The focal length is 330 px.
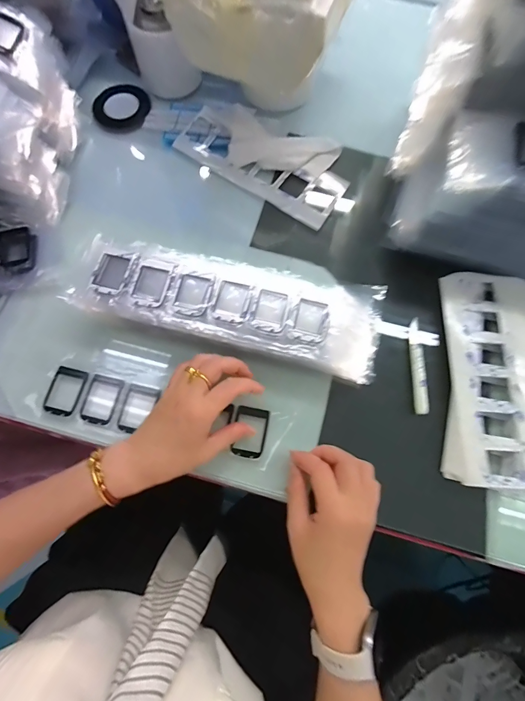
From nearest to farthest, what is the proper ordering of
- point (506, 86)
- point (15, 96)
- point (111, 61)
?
point (506, 86) < point (15, 96) < point (111, 61)

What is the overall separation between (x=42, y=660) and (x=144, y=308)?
271 mm

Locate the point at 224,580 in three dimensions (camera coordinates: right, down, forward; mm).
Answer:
(-68, 411, 597)

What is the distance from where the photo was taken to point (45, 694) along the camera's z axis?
0.655 ft

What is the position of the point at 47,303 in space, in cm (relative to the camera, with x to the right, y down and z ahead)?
(-24.3, -5.3, 37.7)

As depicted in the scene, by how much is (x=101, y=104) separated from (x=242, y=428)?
49.8 cm

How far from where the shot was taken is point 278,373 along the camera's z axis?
36.9cm

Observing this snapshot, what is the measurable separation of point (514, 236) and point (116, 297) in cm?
43.0

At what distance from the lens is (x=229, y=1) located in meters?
0.310

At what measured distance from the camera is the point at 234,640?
1.853 feet

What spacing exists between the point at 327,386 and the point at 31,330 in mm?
336

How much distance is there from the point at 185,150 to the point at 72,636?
0.525 meters

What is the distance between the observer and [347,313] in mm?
338

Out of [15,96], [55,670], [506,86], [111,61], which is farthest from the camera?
[111,61]

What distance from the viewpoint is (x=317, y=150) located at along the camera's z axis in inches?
18.15

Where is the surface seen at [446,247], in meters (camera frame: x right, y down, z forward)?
(0.224, -0.126, 0.406)

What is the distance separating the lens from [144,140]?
1.507ft

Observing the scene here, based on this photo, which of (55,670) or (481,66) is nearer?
(55,670)

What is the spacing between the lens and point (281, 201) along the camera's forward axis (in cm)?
43.8

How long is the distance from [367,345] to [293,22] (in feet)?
1.028

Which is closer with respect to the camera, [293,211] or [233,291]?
[233,291]

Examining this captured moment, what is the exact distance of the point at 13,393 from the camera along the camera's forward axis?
1.157ft

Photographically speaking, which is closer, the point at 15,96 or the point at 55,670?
the point at 55,670
